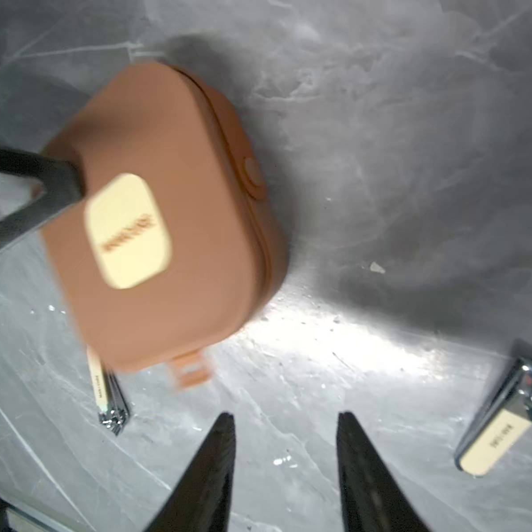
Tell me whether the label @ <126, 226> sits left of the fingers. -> yes
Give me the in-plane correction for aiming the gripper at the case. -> left: 1.6 inches, up: 1.6 inches
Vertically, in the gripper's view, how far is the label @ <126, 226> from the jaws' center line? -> up: 1.8 inches
